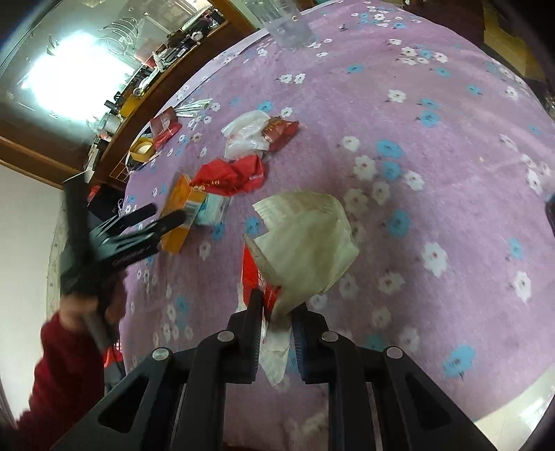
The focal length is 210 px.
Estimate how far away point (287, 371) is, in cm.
16.9
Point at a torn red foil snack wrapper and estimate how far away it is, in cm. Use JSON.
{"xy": [220, 177], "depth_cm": 21.6}
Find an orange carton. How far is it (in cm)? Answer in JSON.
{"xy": [186, 198], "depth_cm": 24.4}
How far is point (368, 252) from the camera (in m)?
0.163
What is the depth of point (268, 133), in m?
0.216
